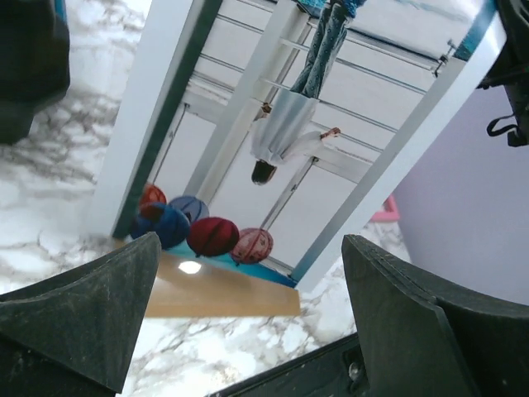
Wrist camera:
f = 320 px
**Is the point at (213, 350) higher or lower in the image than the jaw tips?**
In the image, the point at (213, 350) appears lower than the jaw tips.

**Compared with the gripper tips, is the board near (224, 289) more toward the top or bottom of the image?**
The board near (224, 289) is closer to the bottom edge than the gripper tips.

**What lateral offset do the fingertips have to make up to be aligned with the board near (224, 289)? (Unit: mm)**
Just about 55 millimeters left.

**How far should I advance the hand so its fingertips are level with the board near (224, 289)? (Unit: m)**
The board near (224, 289): 0.124 meters.

